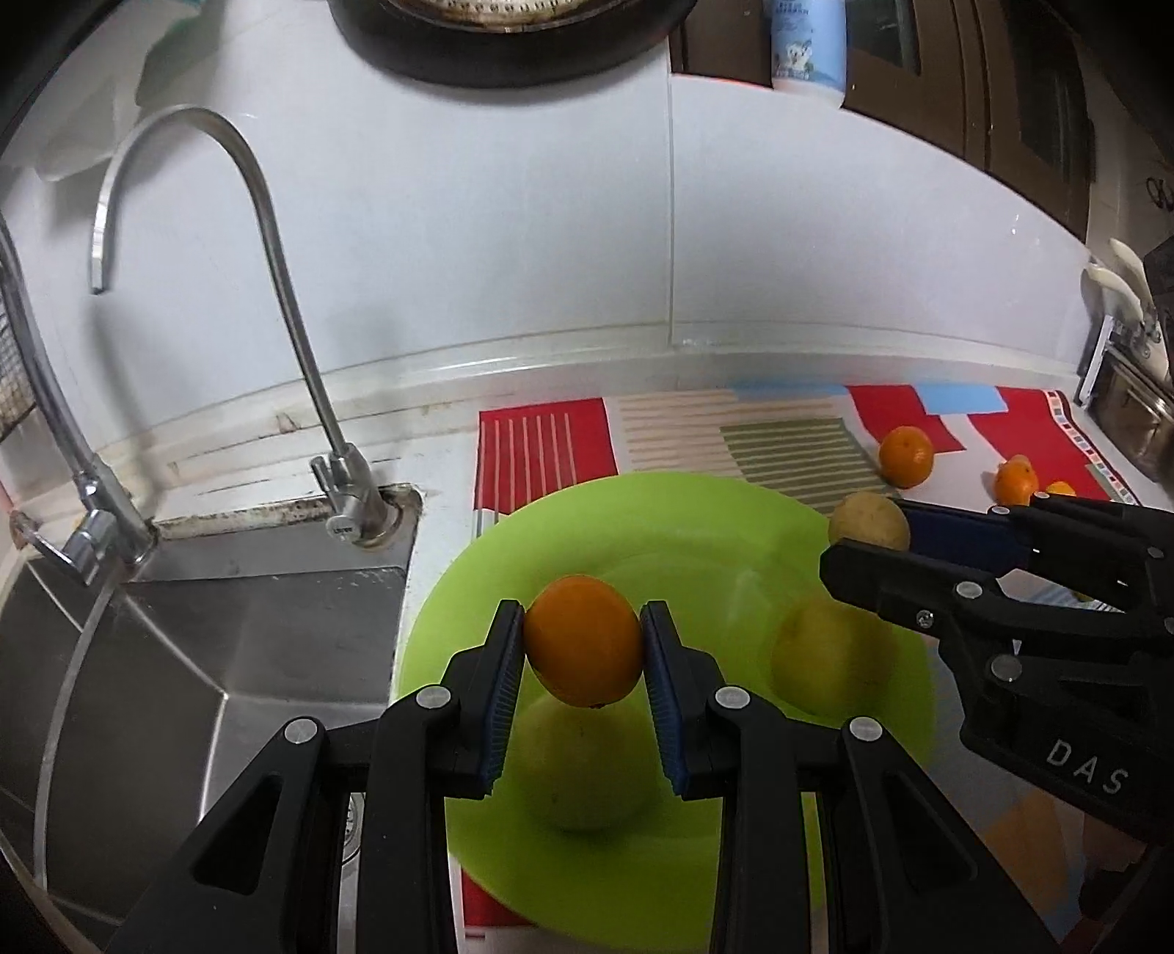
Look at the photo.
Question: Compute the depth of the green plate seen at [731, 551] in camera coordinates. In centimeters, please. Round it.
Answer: 21 centimeters.

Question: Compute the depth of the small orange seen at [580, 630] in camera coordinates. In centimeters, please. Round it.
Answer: 10 centimeters.

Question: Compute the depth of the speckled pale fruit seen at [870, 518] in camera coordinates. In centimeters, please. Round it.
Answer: 11 centimeters.

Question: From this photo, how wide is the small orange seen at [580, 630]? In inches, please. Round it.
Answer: 1 inch.

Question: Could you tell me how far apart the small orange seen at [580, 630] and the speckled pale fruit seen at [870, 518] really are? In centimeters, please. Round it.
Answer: 9 centimeters.

